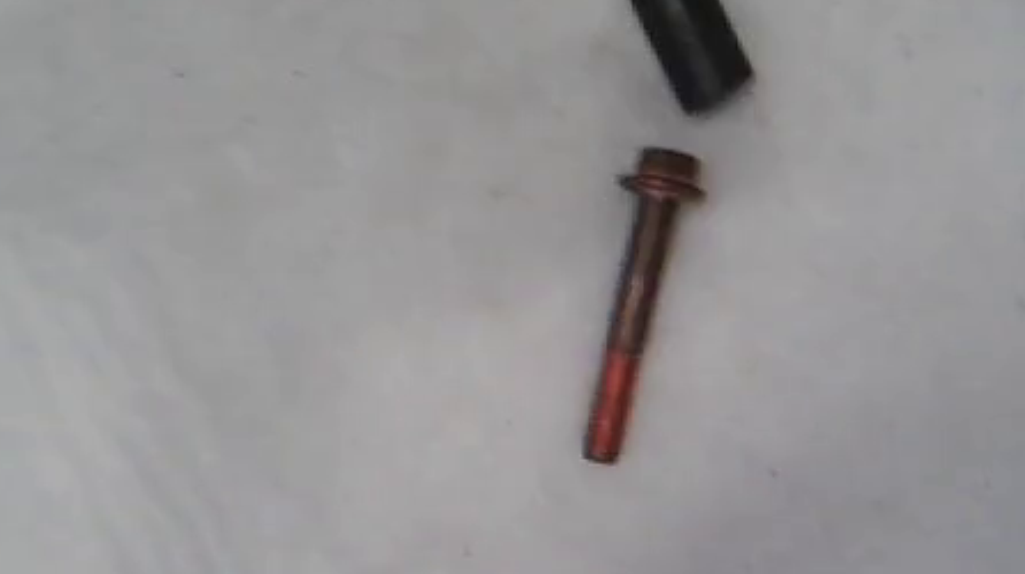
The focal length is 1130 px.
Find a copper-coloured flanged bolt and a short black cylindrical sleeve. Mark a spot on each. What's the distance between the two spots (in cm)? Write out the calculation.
Copper-coloured flanged bolt: at (642, 304), depth ≈ 27.3 cm
Short black cylindrical sleeve: at (690, 30), depth ≈ 26.4 cm
Difference in the image plane ≈ 6.4 cm
Depth difference = 27.3 - 26.4 = 0.9 cm
Total distance = √(difference in the image plane² + depth difference²) = √(6.4² + 0.9²) = 6.5 cm
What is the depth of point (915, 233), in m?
0.292
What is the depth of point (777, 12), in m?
0.292
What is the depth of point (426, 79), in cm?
28.0
